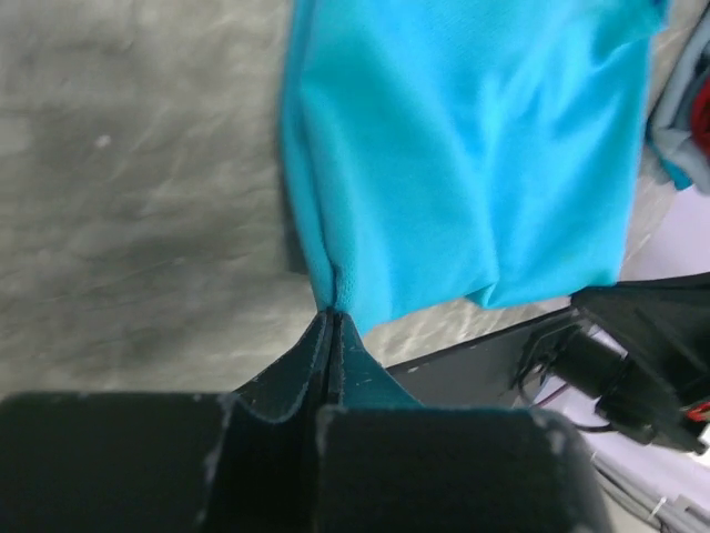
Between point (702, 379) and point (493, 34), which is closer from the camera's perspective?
point (493, 34)

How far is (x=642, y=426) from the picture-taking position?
16.24 inches

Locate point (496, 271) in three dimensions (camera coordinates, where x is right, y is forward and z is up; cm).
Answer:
(7.1, 21.4, -0.1)

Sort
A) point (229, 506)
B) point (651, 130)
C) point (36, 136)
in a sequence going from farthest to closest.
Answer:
point (651, 130)
point (36, 136)
point (229, 506)

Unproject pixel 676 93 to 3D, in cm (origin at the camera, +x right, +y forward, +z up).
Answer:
(27.9, 37.2, 15.2)

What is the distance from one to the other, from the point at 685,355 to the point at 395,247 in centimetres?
20.2

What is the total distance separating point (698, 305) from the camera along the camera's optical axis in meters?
0.236

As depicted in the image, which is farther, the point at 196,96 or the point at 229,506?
the point at 196,96

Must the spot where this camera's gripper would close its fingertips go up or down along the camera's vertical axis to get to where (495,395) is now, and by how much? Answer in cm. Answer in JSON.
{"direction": "down", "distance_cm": 11.1}

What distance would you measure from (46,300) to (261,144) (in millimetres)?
77

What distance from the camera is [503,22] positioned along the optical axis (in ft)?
0.594

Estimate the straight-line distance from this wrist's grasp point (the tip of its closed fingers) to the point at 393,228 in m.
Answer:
0.045

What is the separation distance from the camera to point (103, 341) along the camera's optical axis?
0.447 feet

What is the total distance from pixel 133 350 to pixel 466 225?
13.6 centimetres

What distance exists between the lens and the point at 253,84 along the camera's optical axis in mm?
130

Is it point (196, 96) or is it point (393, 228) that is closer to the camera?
point (196, 96)

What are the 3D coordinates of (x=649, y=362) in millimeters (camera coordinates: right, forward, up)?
(177, 257, -56)

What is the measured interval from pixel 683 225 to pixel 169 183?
766 mm

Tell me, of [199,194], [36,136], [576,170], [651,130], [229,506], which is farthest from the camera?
[651,130]

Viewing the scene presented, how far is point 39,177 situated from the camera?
105mm

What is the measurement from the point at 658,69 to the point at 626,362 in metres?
0.280

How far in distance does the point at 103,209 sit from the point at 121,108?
0.091 feet

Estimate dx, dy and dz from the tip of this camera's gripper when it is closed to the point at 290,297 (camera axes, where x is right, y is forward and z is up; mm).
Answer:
(-21, 33, 6)

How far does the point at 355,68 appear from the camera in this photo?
14.1 cm

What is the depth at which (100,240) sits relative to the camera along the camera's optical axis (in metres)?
0.121

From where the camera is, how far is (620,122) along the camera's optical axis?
0.257 metres

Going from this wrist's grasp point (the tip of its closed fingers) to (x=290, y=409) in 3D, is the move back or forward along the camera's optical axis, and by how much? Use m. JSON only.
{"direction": "back", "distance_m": 0.080}
